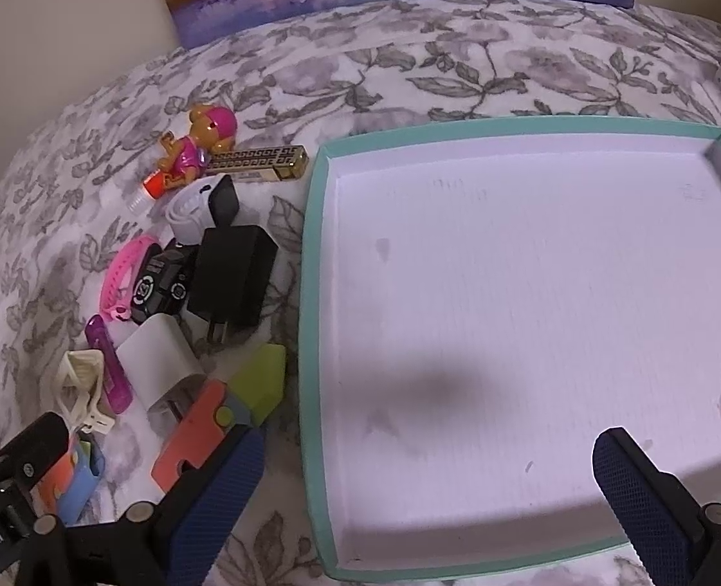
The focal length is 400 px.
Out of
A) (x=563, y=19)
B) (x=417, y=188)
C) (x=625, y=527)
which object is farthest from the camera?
(x=563, y=19)

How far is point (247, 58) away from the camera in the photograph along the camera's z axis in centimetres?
37.3

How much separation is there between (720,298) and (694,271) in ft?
0.08

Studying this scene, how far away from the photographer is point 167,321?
8.16 inches

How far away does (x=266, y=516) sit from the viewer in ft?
0.57

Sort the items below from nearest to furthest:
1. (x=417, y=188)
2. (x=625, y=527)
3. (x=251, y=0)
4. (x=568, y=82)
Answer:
(x=625, y=527)
(x=417, y=188)
(x=568, y=82)
(x=251, y=0)

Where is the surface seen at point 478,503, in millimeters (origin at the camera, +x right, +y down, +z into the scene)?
(50, 95, 153)

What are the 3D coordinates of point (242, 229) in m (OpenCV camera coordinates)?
(-0.067, -0.036, 0.216)

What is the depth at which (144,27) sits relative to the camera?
1.473ft

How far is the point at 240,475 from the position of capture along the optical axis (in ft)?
0.30

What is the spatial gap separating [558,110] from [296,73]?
0.733ft

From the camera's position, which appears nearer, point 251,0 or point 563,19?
point 563,19

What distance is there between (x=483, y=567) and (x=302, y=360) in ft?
0.39

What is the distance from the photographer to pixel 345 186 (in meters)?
0.25

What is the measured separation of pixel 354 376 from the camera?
193 mm

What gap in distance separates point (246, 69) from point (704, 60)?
0.50 meters

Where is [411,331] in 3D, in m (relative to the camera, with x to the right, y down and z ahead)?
(0.026, 0.019, 0.196)

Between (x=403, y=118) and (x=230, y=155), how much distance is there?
130 millimetres

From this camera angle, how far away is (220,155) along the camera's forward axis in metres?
0.28

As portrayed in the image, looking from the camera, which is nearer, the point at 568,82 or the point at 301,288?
the point at 301,288

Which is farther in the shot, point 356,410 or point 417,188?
point 417,188

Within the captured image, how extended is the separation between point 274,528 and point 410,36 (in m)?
0.40

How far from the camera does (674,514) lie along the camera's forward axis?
0.05 m
